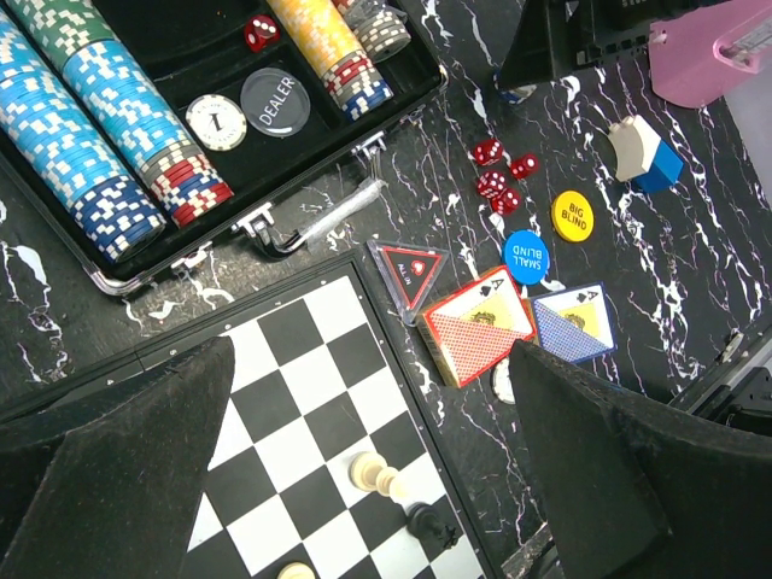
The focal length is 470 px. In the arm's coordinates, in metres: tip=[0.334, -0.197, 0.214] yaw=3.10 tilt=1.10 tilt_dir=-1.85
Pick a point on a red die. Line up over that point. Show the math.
Red die: at (489, 151)
Going straight down, the gripper lands at: (261, 363)
Error right in the picture: about 0.185 m
Error up in the picture: about 0.184 m
Picture right, in the arm's axes = (cos(yaw), sin(yaw)) = (cos(3.10), sin(3.10)) = (-0.999, 0.042)
Picture up, in the arm's axes = (-sin(yaw), cos(yaw)) = (-0.042, -0.999)
Move = error right * picture right + error up * picture up = 0.185 * (-0.999, 0.042) + 0.184 * (-0.042, -0.999) = (-0.193, -0.176) m
Goal = tip + move = (0.334, -0.197) + (-0.193, -0.176) = (0.141, -0.373) m
Distance to move = sqrt((-0.193)^2 + (-0.176)^2) = 0.261 m
Lined up before moving (within 0.02 m)? 0.261 >= 0.02, so no
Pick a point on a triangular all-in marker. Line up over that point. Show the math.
Triangular all-in marker: at (408, 268)
Going straight down, the gripper lands at: (261, 363)
Error right in the picture: about 0.112 m
Error up in the picture: about 0.076 m
Picture right, in the arm's axes = (cos(yaw), sin(yaw)) = (cos(3.10), sin(3.10)) = (-0.999, 0.042)
Picture up, in the arm's axes = (-sin(yaw), cos(yaw)) = (-0.042, -0.999)
Move = error right * picture right + error up * picture up = 0.112 * (-0.999, 0.042) + 0.076 * (-0.042, -0.999) = (-0.115, -0.071) m
Goal = tip + move = (0.334, -0.197) + (-0.115, -0.071) = (0.219, -0.268) m
Distance to move = sqrt((-0.115)^2 + (-0.071)^2) = 0.135 m
Lined up before moving (within 0.02 m)? 0.135 >= 0.02, so no
